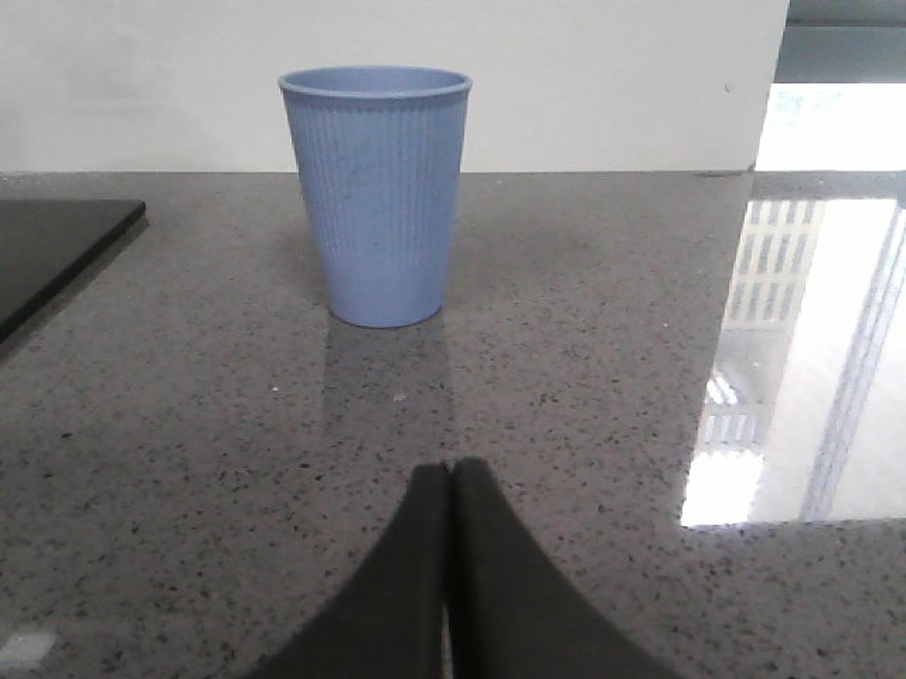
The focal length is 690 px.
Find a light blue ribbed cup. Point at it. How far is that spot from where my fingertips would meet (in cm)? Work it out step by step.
Where the fingertips would meet: pixel (462, 513), depth ~ 11.7 cm
Light blue ribbed cup: pixel (375, 130), depth ~ 26.9 cm
Forward = object depth - fingertip depth = 26.9 - 11.7 = 15.2 cm
Right of the fingertips ~ -3.3 cm
Down from the fingertips ~ -10.7 cm
Straight-line distance = sqrt(forward**2 + right**2 + down**2) = sqrt(15.2**2 + (-3.3)**2 + (-10.7)**2) = 18.9 cm
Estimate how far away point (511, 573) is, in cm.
8.0
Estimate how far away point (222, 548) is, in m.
0.20
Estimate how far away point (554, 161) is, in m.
0.57
